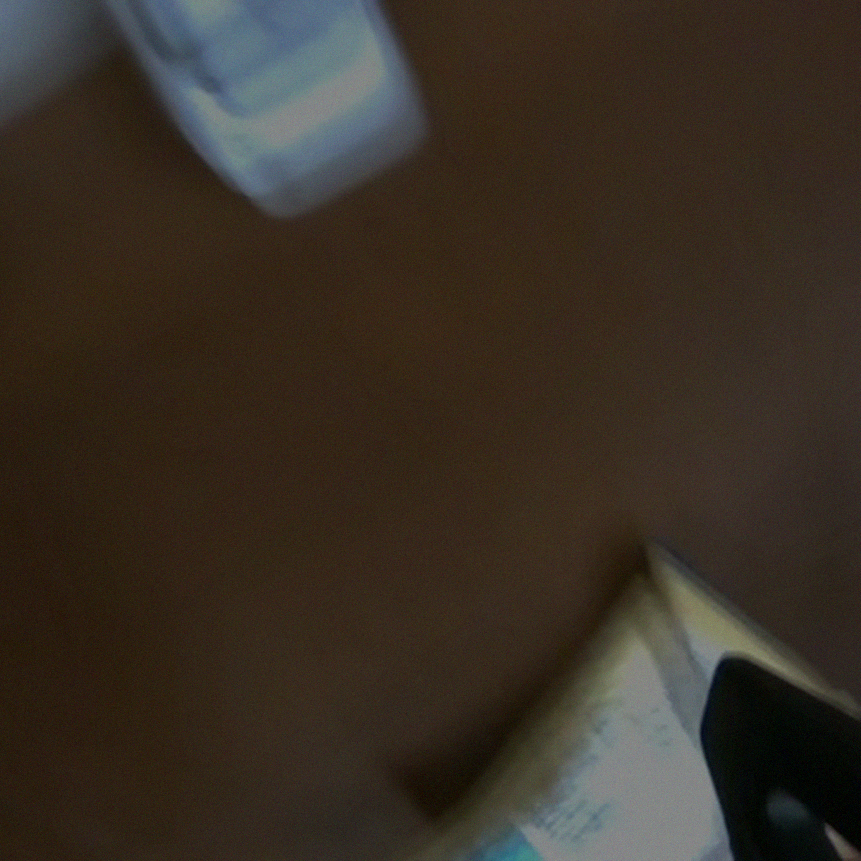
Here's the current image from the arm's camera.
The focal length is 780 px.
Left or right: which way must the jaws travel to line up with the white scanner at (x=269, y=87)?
left
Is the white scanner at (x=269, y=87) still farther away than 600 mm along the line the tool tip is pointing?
no
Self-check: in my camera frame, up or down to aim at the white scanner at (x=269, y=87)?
up
